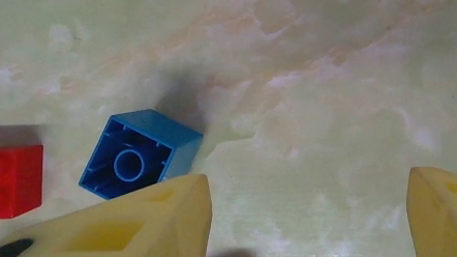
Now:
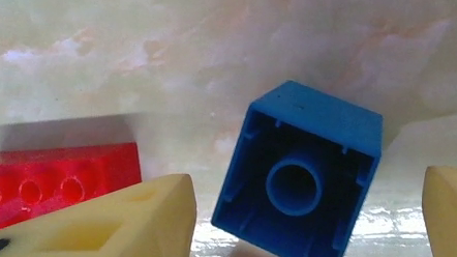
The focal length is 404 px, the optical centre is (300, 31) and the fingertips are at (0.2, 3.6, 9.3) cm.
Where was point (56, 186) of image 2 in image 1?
out of view
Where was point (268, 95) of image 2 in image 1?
[127, 113]
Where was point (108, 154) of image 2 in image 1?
[21, 151]
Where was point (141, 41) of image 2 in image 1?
[57, 76]
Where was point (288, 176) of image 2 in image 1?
[127, 159]
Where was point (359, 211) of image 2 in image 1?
[161, 179]
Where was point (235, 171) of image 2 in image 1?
[97, 154]
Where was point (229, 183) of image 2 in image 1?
[92, 161]
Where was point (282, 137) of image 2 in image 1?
[127, 136]
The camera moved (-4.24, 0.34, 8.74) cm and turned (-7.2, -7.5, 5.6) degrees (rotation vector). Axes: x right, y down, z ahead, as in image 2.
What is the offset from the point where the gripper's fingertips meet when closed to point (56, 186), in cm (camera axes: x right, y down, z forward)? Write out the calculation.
Match in image 1: out of view, so can't triangulate
Estimated depth: about 13.1 cm
Right of the camera = (x - centre x) * depth / focal length = (56 - 300) * 13.1 / 404 = -7.9 cm
Down from the camera = (y - centre y) * depth / focal length = (186 - 31) * 13.1 / 404 = 5.0 cm
Offset = (right, down, depth) - fingertips = (-7.9, 5.0, 13.1) - (0.2, 3.6, 9.3) = (-8.1, 1.4, 3.8) cm
Would the fingertips close on that exact spot? no
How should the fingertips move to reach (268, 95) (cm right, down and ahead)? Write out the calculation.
Match in image 1: (127, 113)
Lens distortion: small
Corrected for the turn = (127, 113) rotated by (7.2, 7.5, -5.6) degrees = (195, 72)
Parallax in x = 195 - 268 = -73 px
Pixels from centre = 195 - 300 = -105 px
Depth = (focal length * move right - pixels from centre * move ahead) / parallax = (404 * (-4.24) - (-105) * 8.74) / (-73) = (-1712.96 - (-917.7)) / (-73) = -795.26 / (-73) = 10.9 cm
Right of the camera = (x - centre x) * depth / focal length = (268 - 300) * 10.9 / 404 = -0.9 cm
Down from the camera = (y - centre y) * depth / focal length = (95 - 31) * 10.9 / 404 = 1.7 cm
Offset = (right, down, depth) - fingertips = (-0.9, 1.7, 10.9) - (0.2, 3.6, 9.3) = (-1.1, -1.9, 1.6) cm
Would the fingertips close on that exact spot? no
